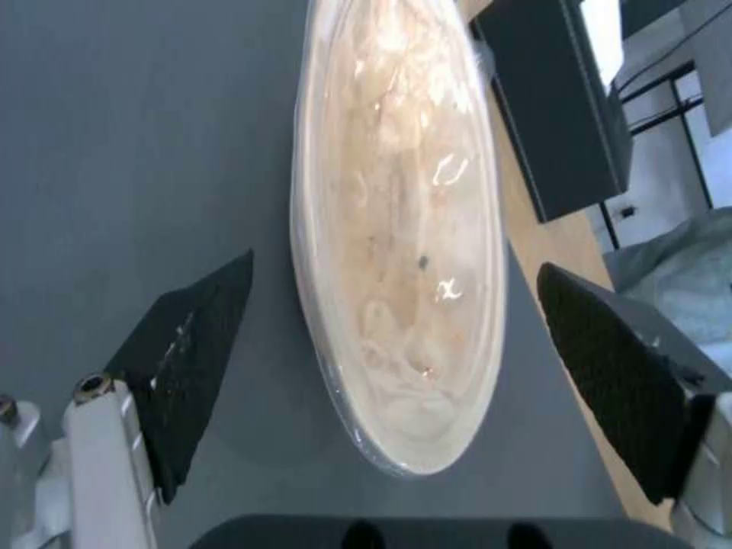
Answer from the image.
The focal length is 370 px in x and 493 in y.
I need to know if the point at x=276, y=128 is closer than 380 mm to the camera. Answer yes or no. yes
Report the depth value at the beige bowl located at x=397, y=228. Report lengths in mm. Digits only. 242
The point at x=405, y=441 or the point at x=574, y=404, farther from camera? point at x=574, y=404
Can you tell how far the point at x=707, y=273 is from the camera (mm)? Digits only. 966
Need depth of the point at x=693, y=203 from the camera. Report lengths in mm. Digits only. 2122
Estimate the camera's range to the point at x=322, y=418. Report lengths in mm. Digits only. 204
